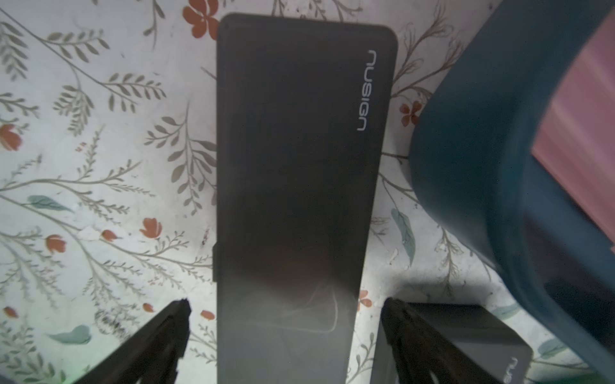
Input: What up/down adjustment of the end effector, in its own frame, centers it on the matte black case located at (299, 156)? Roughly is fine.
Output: 6 cm up
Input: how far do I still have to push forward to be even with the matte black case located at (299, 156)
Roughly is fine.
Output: 3 cm
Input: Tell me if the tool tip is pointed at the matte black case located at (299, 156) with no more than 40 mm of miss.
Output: No
